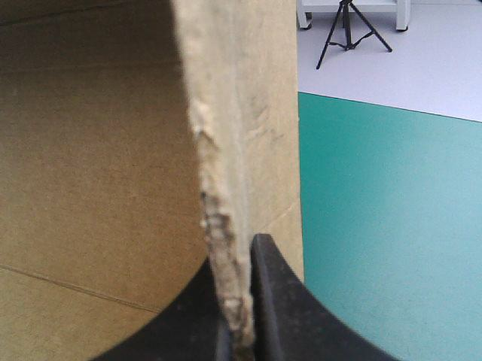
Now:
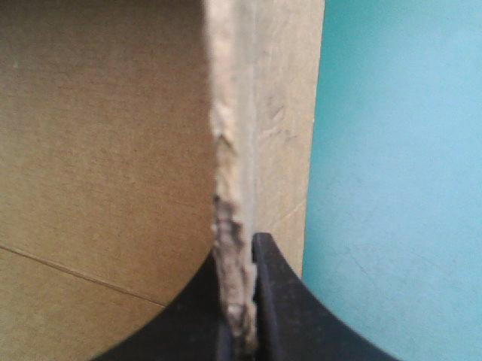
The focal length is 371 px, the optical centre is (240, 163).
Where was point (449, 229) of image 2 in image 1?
[397, 276]
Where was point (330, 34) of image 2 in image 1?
[313, 145]
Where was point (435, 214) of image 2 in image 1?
[387, 265]
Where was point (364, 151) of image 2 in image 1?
[337, 222]
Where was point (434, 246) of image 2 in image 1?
[386, 288]
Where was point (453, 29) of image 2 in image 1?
[398, 140]
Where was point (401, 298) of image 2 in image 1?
[363, 326]
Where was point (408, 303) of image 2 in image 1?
[368, 329]
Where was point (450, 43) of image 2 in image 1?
[396, 149]
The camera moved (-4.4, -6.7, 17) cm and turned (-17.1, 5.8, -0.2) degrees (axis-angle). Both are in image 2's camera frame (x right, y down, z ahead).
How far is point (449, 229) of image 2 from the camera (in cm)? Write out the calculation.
In image 1: (397, 276)
Lens distortion: small
Without the rotation = (397, 276) rotated by (17.1, -5.8, 0.2) degrees = (348, 160)
Disparity in x = 348 - 449 = -101 px
Pixels from centre = 348 - 240 = 108 px
Depth = (focal length × move right - pixels from centre × move ahead) / disparity = (371 × (-4.4) - 108 × 17) / (-101) = (-1632.4 - 1836) / (-101) = -3468.4 / (-101) = 34.3 cm
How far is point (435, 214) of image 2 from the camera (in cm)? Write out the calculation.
In image 1: (387, 265)
Lens distortion: small
Without the rotation = (387, 265) rotated by (17.1, -5.8, 0.2) degrees = (340, 151)
Disparity in x = 340 - 435 = -95 px
Pixels from centre = 340 - 240 = 100 px
Depth = (focal length × move right - pixels from centre × move ahead) / disparity = (371 × (-4.4) - 100 × 17) / (-95) = (-1632.4 - 1700) / (-95) = -3332.4 / (-95) = 35.1 cm
